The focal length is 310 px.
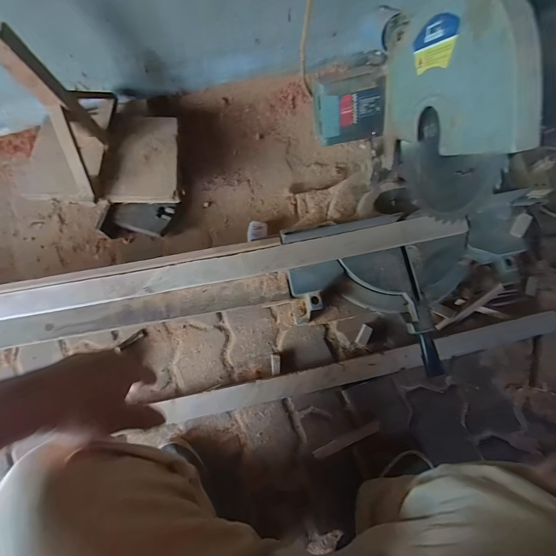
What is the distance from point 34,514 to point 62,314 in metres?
0.402

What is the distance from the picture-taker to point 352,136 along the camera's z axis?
525 mm

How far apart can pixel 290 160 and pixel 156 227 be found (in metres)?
0.351

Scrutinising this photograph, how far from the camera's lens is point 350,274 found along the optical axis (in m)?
0.579

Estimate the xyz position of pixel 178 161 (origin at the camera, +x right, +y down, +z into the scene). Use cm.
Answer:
(-21.1, -24.7, 64.9)

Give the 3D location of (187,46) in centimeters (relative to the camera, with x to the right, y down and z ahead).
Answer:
(-18.7, -47.7, 63.1)

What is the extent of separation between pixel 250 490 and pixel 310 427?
168mm

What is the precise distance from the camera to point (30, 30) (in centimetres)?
53.9

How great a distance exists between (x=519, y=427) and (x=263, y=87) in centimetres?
93.1

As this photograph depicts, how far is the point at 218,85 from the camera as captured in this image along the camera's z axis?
0.758 m

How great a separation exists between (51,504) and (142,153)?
0.612 meters

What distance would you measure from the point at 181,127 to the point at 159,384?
622 millimetres

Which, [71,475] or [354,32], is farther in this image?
[354,32]

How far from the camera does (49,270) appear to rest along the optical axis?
2.263 ft

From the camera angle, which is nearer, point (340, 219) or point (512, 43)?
point (512, 43)

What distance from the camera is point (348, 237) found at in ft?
1.834

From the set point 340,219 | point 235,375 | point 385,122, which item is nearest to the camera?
point 385,122

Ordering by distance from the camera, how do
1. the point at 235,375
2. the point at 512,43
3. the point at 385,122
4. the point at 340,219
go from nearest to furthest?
the point at 512,43, the point at 385,122, the point at 340,219, the point at 235,375

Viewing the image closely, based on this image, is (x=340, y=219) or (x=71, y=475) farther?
(x=340, y=219)

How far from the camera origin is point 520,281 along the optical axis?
2.113 ft

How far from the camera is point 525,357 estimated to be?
2.076 ft

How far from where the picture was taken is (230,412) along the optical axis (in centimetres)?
62.8

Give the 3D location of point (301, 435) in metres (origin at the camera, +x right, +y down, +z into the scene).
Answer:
(0.046, 0.317, 0.615)
